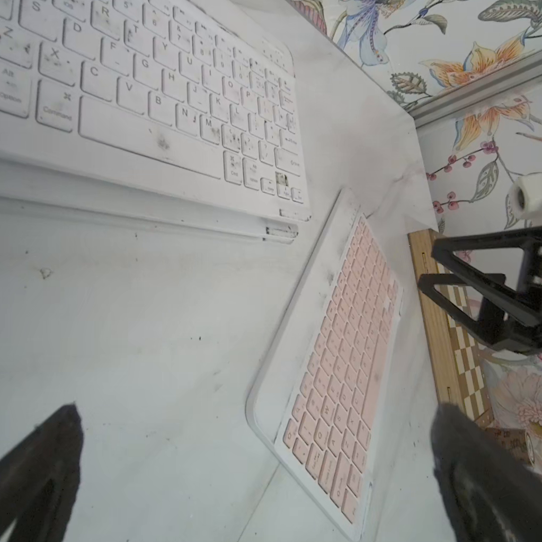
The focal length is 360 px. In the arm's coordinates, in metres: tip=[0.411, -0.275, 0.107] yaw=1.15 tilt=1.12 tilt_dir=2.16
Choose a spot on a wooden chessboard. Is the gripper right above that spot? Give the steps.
Wooden chessboard: at (460, 385)
Where the gripper would land: (97, 410)
Error right in the image ≈ 0.425 m
Error up in the image ≈ 0.007 m
Image right, in the arm's axes = (cos(yaw), sin(yaw)) = (cos(1.15), sin(1.15)) = (0.408, 0.913)
Image up, in the arm's axes = (-sin(yaw), cos(yaw)) = (-0.913, 0.408)
Move = error right · image right + error up · image up = 0.425 · (0.408, 0.913) + 0.007 · (-0.913, 0.408) = (0.167, 0.391) m
Target = tip + move = (0.411, -0.275) + (0.167, 0.391) = (0.578, 0.116) m
Distance to move = √(0.167² + 0.391²) = 0.425 m
Lined up (within 0.02 m)? 0.425 ≥ 0.02, so no
